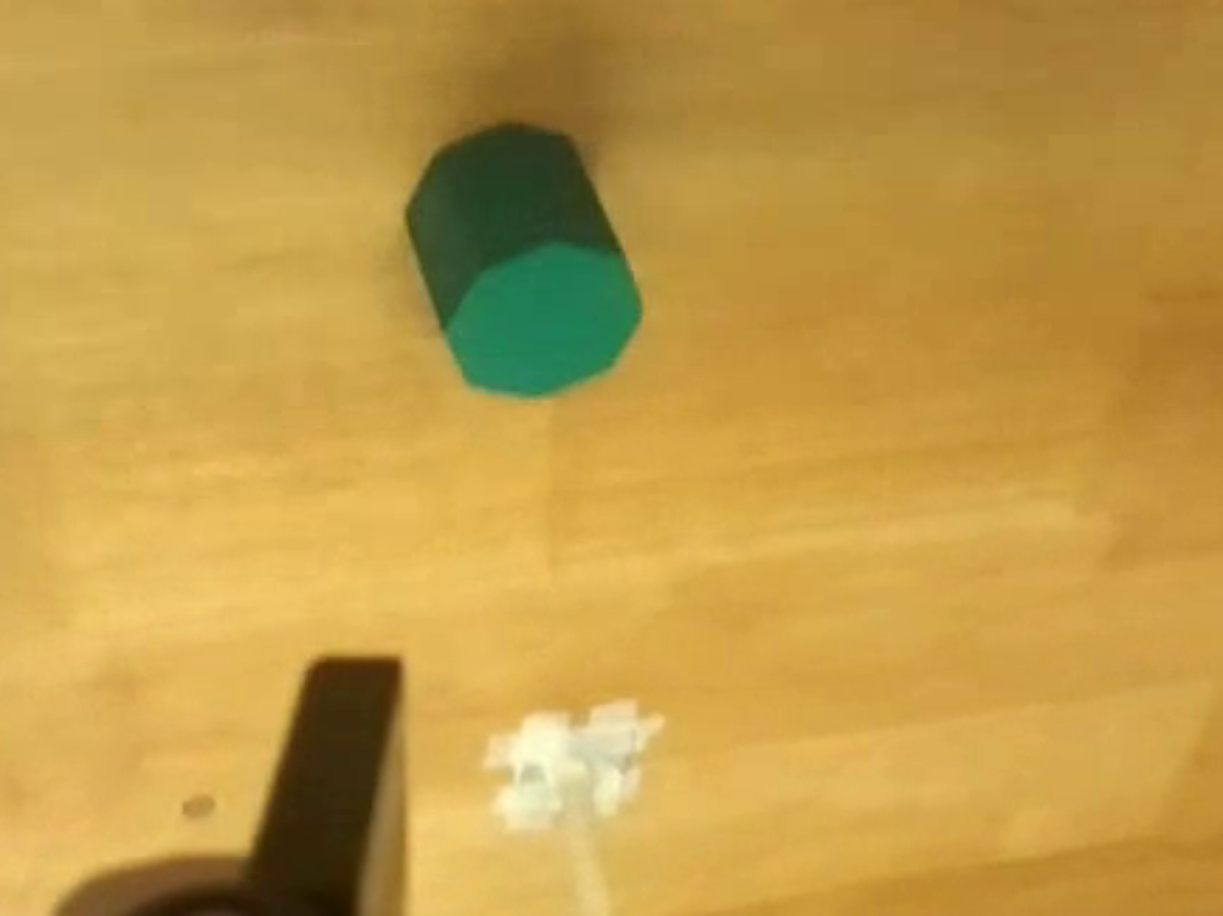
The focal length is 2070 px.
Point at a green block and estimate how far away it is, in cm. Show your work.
Pixel: (534, 294)
Edges: (471, 137), (570, 383)
Apparent size = √((570 - 471)² + (383 - 137)²) = 265 px
True size ≈ 5.1 cm
Distance = focal length · true size / apparent size = 2070 · 5.1 / 265 = 39.8 cm
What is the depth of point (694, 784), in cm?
57.8
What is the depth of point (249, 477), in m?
0.452
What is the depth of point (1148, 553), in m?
0.562
